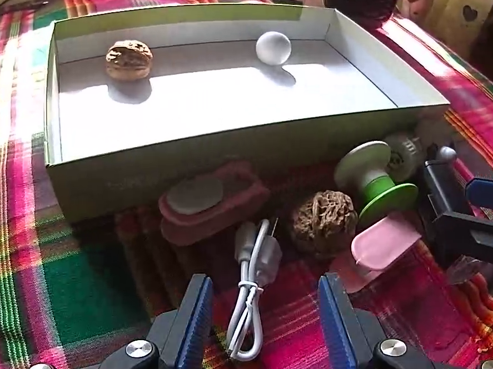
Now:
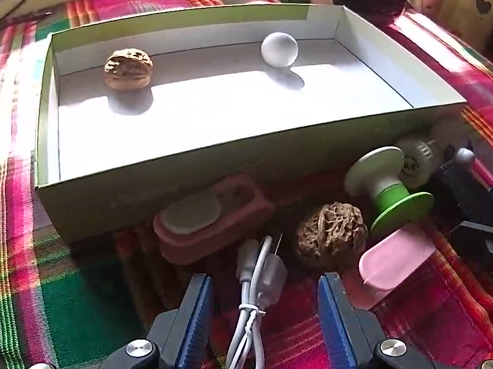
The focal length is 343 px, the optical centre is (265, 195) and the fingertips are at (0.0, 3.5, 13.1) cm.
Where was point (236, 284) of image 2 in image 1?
[235, 265]
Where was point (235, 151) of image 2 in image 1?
[236, 139]
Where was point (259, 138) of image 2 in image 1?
[258, 128]
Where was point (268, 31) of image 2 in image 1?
[262, 30]
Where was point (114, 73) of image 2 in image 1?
[116, 63]
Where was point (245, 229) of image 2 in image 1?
[244, 212]
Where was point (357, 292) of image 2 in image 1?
[348, 273]
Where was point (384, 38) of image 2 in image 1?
[373, 41]
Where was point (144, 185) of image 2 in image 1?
[148, 167]
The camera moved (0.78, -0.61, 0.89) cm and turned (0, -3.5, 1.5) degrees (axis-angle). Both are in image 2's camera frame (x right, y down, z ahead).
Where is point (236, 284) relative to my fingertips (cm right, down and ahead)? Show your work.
In image 1: (235, 265)
Lens distortion: small
Without the rotation = (235, 265) rotated by (0, 3.5, -1.5) degrees = (258, 265)
Disparity in x = 258 - 236 = 22 px
Pixels from centre = 258 - 265 = -7 px
Depth = (focal length × move right - pixels from centre × move ahead) / disparity = (343 × 0.78 - (-7) × 0.89) / 22 = (267.54 - (-6.23)) / 22 = 273.77 / 22 = 12.4 cm
Right of the camera = (x - centre x) × depth / focal length = (236 - 265) × 12.4 / 343 = -1.0 cm
Down from the camera = (y - centre y) × depth / focal length = (284 - 195) × 12.4 / 343 = 3.2 cm
From the fingertips = (right, down, depth) - fingertips = (-1.0, 3.2, 12.4) - (0.0, 3.5, 13.1) = (-1.0, -0.3, -0.7) cm
Is that point where the fingertips would close? yes
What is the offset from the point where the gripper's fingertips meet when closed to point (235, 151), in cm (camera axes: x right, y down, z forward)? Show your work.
In image 1: (236, 139)
Lens distortion: small
Without the rotation = (236, 139) rotated by (0, 3.5, -1.5) degrees = (256, 140)
Disparity in x = 256 - 235 = 21 px
Pixels from centre = 256 - 265 = -9 px
Depth = (focal length × move right - pixels from centre × move ahead) / disparity = (343 × 0.78 - (-9) × 0.89) / 21 = (267.54 - (-8.01)) / 21 = 275.55 / 21 = 13.1 cm
Right of the camera = (x - centre x) × depth / focal length = (235 - 265) × 13.1 / 343 = -1.1 cm
Down from the camera = (y - centre y) × depth / focal length = (151 - 195) × 13.1 / 343 = -1.7 cm
From the fingertips = (right, down, depth) - fingertips = (-1.1, -1.7, 13.1) - (0.0, 3.5, 13.1) = (-1.1, -5.2, 0.0) cm
Is that point where the fingertips would close? no
